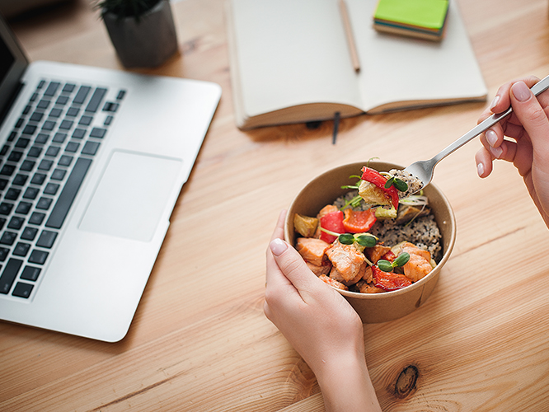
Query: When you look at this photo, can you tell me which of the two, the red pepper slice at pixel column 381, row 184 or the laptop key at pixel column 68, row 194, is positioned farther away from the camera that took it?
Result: I'd go with the laptop key.
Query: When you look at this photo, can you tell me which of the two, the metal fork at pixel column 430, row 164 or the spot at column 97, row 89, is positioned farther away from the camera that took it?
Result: I'd go with the spot at column 97, row 89.
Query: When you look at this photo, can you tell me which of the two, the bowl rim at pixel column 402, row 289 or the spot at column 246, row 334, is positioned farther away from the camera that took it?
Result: I'd go with the spot at column 246, row 334.
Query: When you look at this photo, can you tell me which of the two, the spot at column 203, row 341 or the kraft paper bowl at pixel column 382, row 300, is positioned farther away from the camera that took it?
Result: I'd go with the spot at column 203, row 341.
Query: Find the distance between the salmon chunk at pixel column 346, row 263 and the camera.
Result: Its depth is about 49.3 centimetres.
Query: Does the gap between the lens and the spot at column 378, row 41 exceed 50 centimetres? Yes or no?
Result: yes
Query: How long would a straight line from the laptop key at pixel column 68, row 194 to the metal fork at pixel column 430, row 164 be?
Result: roughly 39.0 centimetres
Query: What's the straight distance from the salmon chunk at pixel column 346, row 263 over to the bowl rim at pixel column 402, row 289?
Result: About 5.5 centimetres.
